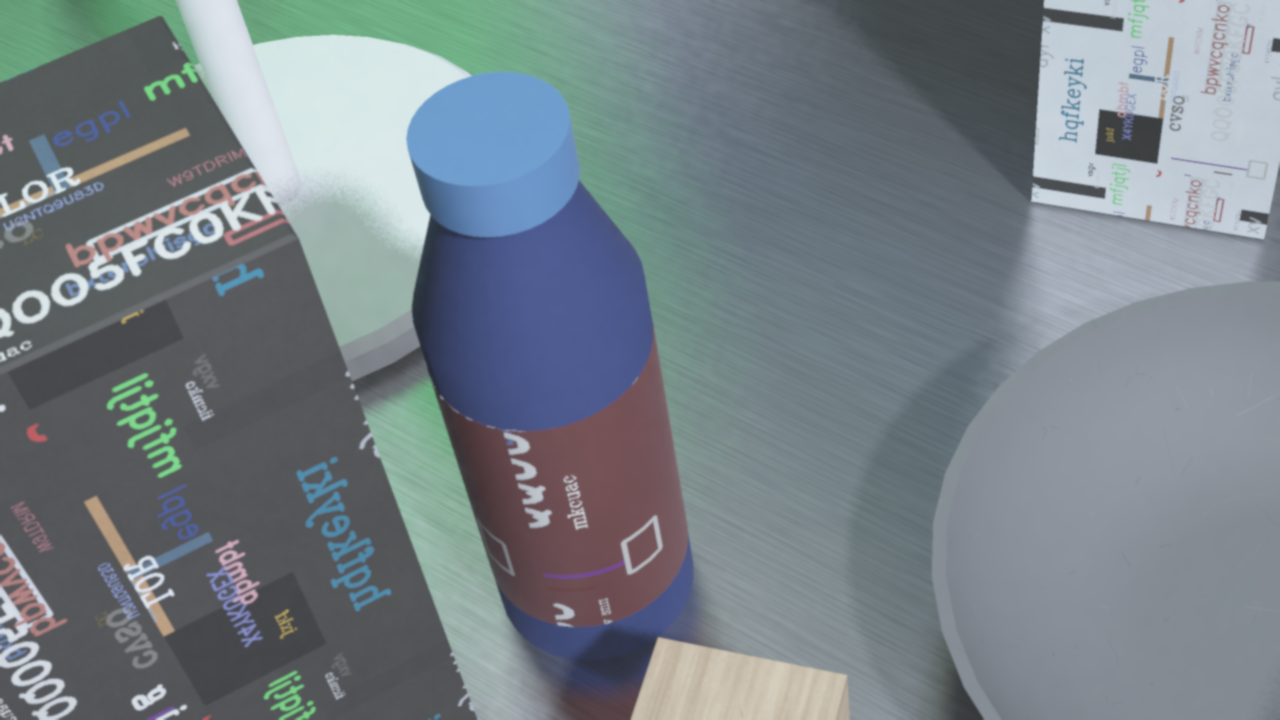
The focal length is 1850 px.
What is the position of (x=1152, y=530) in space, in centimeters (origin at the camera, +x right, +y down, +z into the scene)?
(11.9, 4.0, 43.2)

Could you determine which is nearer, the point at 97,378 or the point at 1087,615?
the point at 97,378

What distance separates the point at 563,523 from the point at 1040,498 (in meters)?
0.115

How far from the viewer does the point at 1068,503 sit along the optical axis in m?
0.431

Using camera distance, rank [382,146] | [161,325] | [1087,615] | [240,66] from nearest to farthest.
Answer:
[161,325] < [1087,615] < [240,66] < [382,146]

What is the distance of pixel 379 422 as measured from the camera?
1.594 feet

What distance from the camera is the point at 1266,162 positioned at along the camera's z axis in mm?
470

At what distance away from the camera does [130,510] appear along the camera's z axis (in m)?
0.314

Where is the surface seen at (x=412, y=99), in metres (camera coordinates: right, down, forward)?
(-0.067, -0.077, 0.545)

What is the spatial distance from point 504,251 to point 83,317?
0.271 ft

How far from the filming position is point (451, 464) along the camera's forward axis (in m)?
0.474

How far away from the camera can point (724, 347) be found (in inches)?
19.23

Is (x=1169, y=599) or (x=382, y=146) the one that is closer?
(x=1169, y=599)

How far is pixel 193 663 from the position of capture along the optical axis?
349 millimetres

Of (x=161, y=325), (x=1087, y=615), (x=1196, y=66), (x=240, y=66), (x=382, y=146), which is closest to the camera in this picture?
(x=161, y=325)

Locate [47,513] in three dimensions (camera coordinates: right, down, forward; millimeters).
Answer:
(-98, 25, 305)

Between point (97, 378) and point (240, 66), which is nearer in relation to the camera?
point (97, 378)

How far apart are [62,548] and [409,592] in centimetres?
7.7

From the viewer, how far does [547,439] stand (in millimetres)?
367

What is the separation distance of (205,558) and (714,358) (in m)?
0.187

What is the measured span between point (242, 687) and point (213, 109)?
4.58 inches

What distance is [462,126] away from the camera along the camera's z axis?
336 mm

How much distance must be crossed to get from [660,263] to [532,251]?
17.2cm
